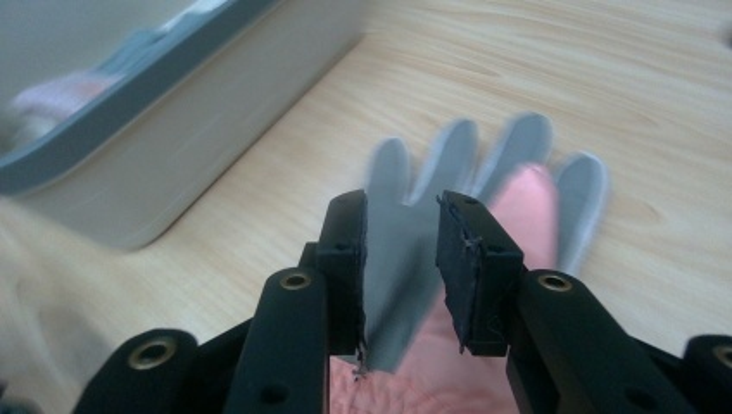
Q: How far from the camera would you say the point at (575, 245) is? Reply in plain English.
A: The distance between the lens and the point at (575, 245) is 18.6 centimetres.
Q: Depth estimate for the point at (603, 88), please. Reply in plain English.
A: Seen from the camera, the point at (603, 88) lies at a depth of 24.1 centimetres.
Q: Which lies at the greater depth: the point at (556, 75) or the point at (713, 330)? Reply in plain English.
A: Out of the point at (556, 75) and the point at (713, 330), the one further from the camera is the point at (556, 75).
Q: From where this photo was taken, how far away is the point at (484, 135)? Reply in plain English.
A: The camera is separated from the point at (484, 135) by 23.2 centimetres.
Q: Is the camera more than 11 centimetres away from the point at (256, 276)?
A: yes
Q: From the camera, how far is the point at (230, 200)? Reply in plain English.
A: Measured from the camera, the point at (230, 200) is 22.9 centimetres away.
